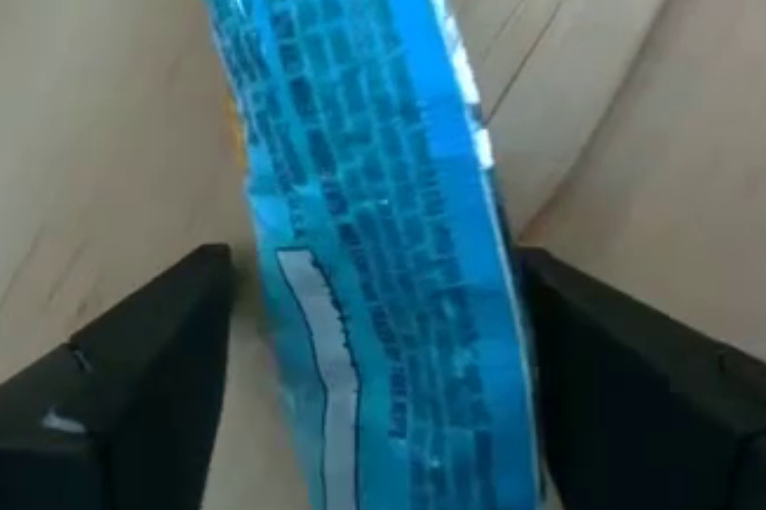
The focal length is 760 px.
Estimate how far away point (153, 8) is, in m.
0.105
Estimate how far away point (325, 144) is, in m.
0.082
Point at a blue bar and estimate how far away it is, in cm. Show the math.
Location: (353, 184)
Endpoints: (245, 174), (480, 118)
Span in the image = √((480 − 245)² + (174 − 118)²) = 242 px
Actual span ≈ 2.6 cm
Depth = focal length × actual span / span in the image = 760 × 2.6 / 242 = 8.2 cm
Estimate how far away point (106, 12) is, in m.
0.105
